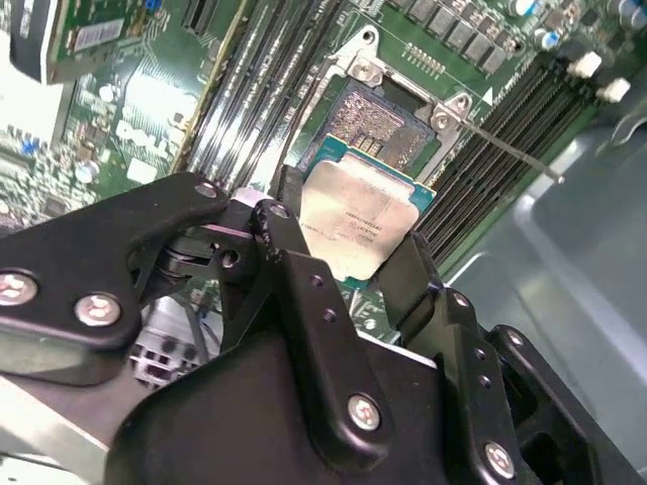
> Depth of the spot at x=202, y=298 from the viewer (inches)? Roughly is fine. Return JSON.
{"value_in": 10}
> Depth of the spot at x=582, y=126 from the viewer (inches)? Roughly is fine. Return JSON.
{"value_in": 8}
> Depth of the spot at x=54, y=133 from the viewer (inches)? Roughly is fine. Return JSON.
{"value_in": 8}
> Depth of the spot at x=594, y=266 from the viewer (inches)? Roughly is fine. Return JSON.
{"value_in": 7}
